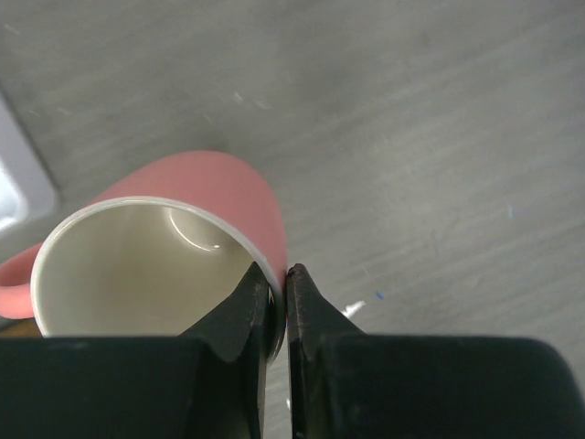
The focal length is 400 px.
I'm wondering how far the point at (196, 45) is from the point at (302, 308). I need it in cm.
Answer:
approx. 23.9 cm
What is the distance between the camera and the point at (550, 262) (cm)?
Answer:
approx. 30.0 cm
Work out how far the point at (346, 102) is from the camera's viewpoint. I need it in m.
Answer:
approx. 0.281 m
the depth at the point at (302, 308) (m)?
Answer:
approx. 0.096 m
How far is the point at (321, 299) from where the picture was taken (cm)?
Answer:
approx. 10.5 cm
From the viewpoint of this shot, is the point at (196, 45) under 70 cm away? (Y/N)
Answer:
Y
